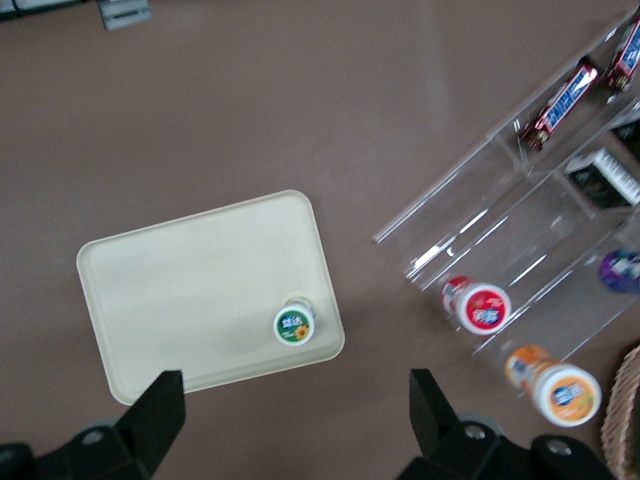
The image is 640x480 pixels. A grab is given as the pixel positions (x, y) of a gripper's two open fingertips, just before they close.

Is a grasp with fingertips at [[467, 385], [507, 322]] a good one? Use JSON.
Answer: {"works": false, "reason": "slips"}

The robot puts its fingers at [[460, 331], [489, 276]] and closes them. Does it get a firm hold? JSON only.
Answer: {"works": true}

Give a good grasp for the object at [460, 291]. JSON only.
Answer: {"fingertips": [[459, 332], [491, 276]]}

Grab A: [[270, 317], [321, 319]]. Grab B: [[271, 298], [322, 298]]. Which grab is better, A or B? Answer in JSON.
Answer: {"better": "A", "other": "slips"}

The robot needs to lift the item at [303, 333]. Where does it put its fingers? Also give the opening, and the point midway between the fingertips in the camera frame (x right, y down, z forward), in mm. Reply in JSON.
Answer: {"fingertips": [[273, 309], [319, 332]], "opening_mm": 73, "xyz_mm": [-40, 113, 543]}

